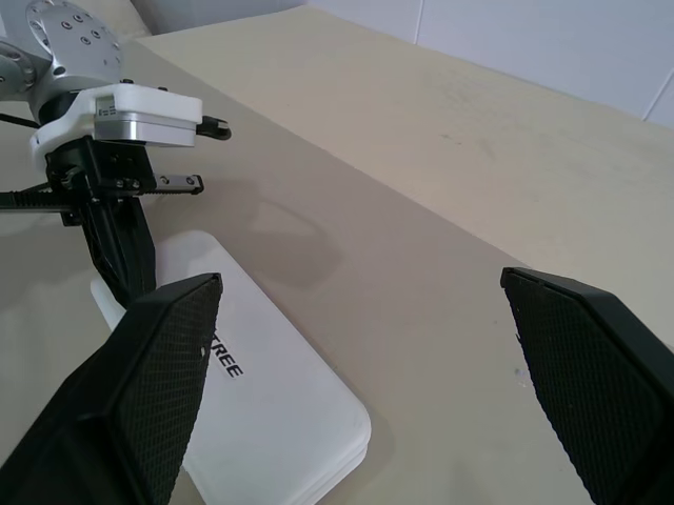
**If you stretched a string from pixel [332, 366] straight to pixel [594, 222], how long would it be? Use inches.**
approx 10.7 inches

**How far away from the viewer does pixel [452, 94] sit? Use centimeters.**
The camera is 52.3 centimeters from pixel [452, 94].

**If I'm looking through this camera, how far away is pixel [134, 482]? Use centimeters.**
Roughly 6.1 centimeters.

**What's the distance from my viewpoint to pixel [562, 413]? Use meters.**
0.077 meters.

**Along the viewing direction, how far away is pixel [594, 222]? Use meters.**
Maybe 0.358 meters.

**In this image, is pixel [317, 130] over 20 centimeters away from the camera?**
Yes

